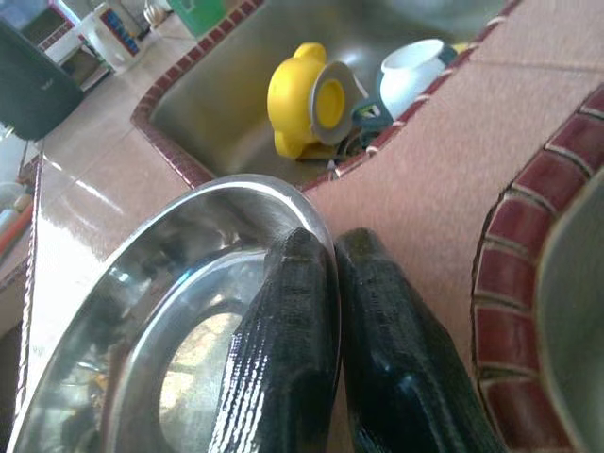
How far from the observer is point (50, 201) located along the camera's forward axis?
16.75 inches

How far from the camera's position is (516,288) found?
0.360 ft

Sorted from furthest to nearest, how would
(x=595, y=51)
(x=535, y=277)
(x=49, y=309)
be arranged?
1. (x=49, y=309)
2. (x=595, y=51)
3. (x=535, y=277)

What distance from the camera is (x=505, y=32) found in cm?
17.8

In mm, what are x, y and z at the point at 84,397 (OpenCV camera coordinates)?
(-94, 76, 163)

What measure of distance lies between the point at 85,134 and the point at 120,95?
0.082 m

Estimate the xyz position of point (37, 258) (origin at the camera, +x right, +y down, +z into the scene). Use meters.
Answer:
(-0.232, 0.032, 0.332)

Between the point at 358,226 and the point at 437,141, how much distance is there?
4.9 cm

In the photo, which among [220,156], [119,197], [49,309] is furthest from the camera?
[220,156]

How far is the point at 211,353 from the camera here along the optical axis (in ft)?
0.542

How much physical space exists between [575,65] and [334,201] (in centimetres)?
10.5

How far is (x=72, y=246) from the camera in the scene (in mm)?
304

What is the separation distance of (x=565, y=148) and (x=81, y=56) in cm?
92.1

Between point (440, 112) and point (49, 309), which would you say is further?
point (49, 309)

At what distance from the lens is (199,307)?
0.590 ft

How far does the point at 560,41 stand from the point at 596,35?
12mm

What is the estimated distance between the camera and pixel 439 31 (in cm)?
43.4

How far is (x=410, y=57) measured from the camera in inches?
12.81

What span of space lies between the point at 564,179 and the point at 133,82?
24.47 inches

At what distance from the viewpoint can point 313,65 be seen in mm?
435

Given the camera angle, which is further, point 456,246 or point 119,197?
point 119,197

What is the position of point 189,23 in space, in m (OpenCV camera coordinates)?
(-0.155, -0.274, 0.521)

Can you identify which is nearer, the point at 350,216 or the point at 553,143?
the point at 553,143
